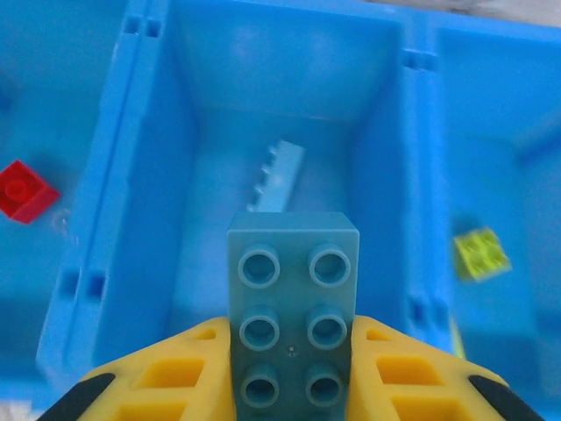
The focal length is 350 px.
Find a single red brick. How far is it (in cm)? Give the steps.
Position in the image: (26, 188)
Edge pixels: (5, 214), (38, 174)
Apparent size = sqrt((38 - 5)^2 + (214 - 174)^2) = 52 px
Real size ≈ 3.4 cm
Depth = focal length * real size / apparent size = 350 * 3.4 / 52 = 22.9 cm
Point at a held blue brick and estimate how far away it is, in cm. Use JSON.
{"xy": [294, 273], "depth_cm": 8.1}
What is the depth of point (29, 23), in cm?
21.6
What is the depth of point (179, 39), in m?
0.208
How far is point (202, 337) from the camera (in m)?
0.079
